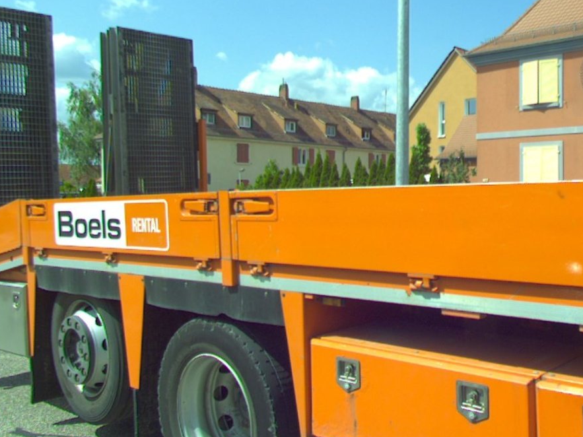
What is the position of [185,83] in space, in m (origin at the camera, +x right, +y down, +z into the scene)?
(-1.13, -1.42, 7.21)

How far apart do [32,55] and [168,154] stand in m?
1.59

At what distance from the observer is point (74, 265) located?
422 centimetres

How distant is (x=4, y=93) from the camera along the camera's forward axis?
5.97 metres

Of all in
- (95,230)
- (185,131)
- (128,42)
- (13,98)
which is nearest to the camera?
(95,230)

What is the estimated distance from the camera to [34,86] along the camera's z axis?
6.21 m

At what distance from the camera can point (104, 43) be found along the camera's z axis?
6865 millimetres

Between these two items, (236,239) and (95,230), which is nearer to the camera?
(236,239)

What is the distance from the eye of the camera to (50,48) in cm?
622

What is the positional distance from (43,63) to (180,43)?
1496 mm

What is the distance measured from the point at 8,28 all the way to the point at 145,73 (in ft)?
4.30

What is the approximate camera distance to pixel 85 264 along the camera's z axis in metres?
4.15

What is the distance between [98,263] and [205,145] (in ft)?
11.2

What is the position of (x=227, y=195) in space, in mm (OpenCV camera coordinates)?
(-279, -100, 2974)

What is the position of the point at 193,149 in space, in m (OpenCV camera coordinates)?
(-1.04, -0.74, 7.28)

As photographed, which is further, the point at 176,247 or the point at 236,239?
the point at 176,247

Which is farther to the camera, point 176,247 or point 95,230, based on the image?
point 95,230

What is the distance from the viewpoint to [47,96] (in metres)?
6.29

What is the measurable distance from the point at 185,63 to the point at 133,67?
64cm

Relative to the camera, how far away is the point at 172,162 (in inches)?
281

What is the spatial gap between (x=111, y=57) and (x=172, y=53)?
64 centimetres

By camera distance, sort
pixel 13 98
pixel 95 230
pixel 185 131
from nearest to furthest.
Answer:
pixel 95 230, pixel 13 98, pixel 185 131

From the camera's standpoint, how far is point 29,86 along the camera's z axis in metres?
6.17
